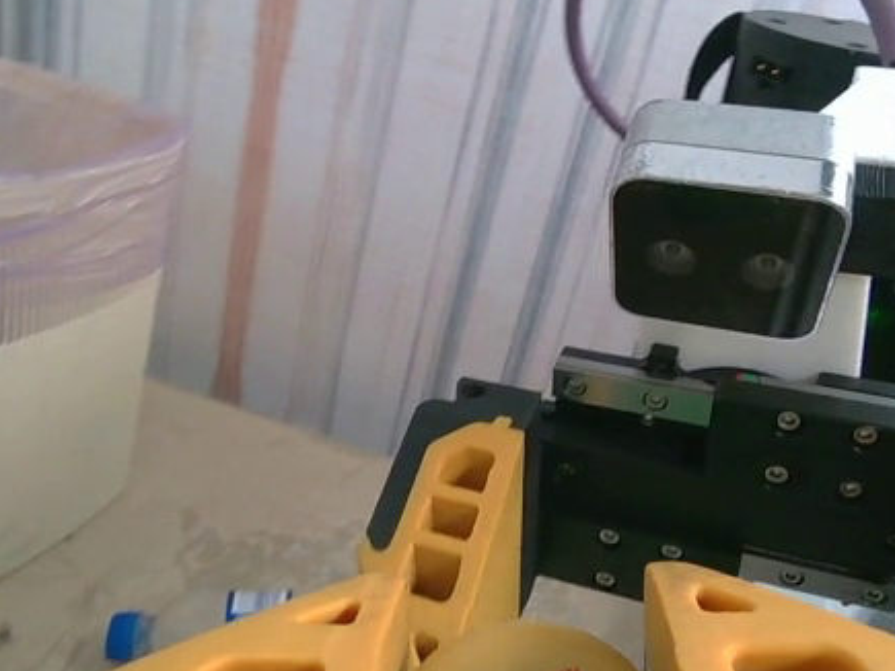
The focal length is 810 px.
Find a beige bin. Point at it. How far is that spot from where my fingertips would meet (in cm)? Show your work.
Where the fingertips would meet: pixel (521, 600), depth ≈ 9.4 cm
Beige bin: pixel (17, 184), depth ≈ 41.8 cm
Forward = object depth - fingertip depth = 41.8 - 9.4 = 32.4 cm
Right of the fingertips ≈ -26.2 cm
Down from the fingertips ≈ -9.9 cm
Total distance = sqrt(forward^2 + right^2 + down^2) = sqrt(32.4^2 + (-26.2)^2 + (-9.9)^2) = 42.8 cm
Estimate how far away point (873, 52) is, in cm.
21.1
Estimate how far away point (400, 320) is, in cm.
81.4
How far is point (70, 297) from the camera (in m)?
0.490
